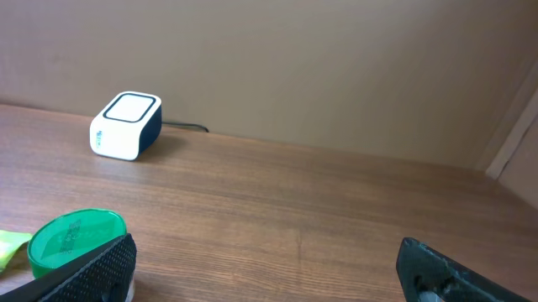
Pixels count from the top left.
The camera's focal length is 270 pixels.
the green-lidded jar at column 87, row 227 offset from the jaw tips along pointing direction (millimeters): 102
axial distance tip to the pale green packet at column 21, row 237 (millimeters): 141
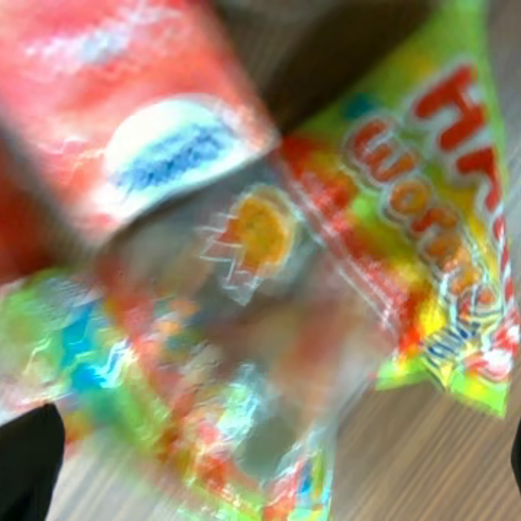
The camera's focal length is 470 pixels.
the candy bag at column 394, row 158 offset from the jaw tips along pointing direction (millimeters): 59
